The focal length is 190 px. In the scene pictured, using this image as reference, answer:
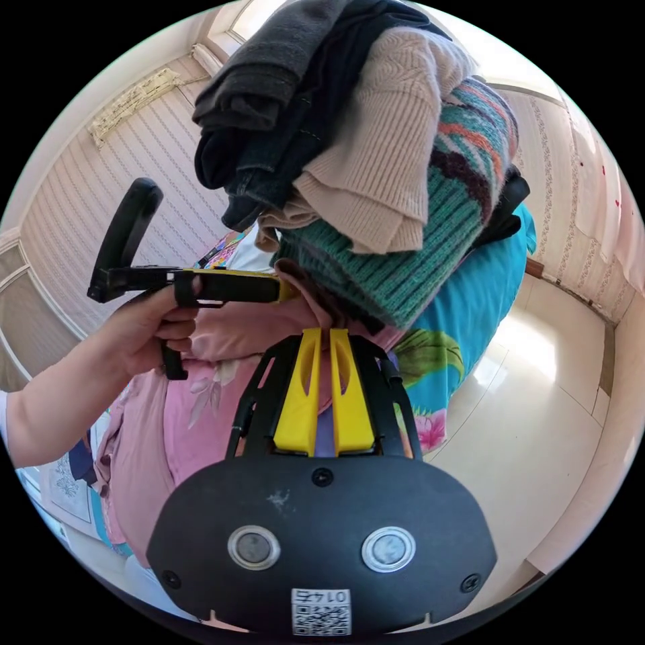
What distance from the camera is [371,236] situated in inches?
3.65

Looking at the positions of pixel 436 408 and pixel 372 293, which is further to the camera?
pixel 436 408

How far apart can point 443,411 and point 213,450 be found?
0.291m

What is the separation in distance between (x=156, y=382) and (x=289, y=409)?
478mm

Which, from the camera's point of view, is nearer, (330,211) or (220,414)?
(330,211)

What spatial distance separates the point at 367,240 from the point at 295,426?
0.314 ft

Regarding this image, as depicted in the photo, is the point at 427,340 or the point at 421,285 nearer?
the point at 421,285

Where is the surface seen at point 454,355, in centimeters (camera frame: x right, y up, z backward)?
(14.3, -2.7, -17.8)

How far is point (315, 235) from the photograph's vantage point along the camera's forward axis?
0.412ft

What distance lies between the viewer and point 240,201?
12.6cm

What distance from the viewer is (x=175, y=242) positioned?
1351mm

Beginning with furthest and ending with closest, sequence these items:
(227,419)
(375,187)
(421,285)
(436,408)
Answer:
(227,419) > (436,408) > (421,285) > (375,187)

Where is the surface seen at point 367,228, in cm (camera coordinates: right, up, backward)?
(2.3, 5.5, -9.1)

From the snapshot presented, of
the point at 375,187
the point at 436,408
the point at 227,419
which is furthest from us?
the point at 227,419

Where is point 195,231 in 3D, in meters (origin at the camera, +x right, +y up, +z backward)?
(-1.218, 0.941, -1.407)

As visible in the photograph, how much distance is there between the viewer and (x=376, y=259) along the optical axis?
0.347 feet

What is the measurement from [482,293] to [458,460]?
0.741 metres

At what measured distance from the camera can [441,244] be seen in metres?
0.096

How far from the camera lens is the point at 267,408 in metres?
0.070

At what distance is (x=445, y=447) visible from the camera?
1.931ft

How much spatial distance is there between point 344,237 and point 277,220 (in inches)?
3.00

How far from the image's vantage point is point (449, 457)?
21.93 inches

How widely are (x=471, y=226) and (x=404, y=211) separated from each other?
5.6cm
